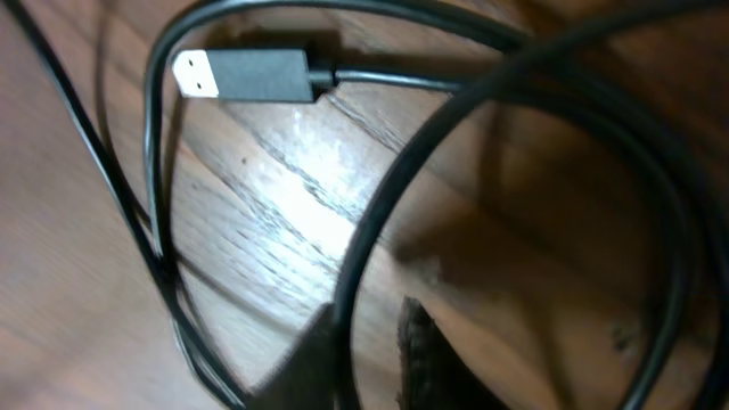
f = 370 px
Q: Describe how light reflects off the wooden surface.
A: A bright, glossy patch of glare shows near the middle of the wood, while other areas are in shadow.
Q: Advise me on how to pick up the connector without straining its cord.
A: Grip it by its rigid black housing rather than pulling on the thin cord.
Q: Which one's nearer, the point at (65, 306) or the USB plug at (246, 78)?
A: the USB plug at (246, 78)
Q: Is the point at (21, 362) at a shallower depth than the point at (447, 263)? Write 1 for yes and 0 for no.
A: 0
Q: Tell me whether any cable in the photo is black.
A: Yes, there is black cable.
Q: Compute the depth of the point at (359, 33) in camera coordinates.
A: 86 mm
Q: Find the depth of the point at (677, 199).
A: 76 mm
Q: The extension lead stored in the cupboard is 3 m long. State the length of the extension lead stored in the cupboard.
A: The extension lead in the cupboard is 3 m long.
